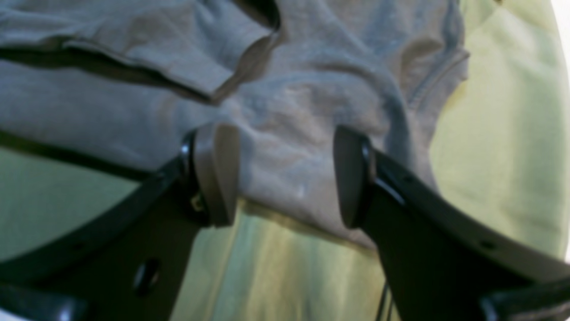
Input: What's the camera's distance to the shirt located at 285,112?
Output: 18.5 centimetres
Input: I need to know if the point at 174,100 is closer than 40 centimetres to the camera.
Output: Yes
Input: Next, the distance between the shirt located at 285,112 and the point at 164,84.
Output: 8.9 centimetres
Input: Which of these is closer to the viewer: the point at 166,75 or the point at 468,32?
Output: The point at 166,75
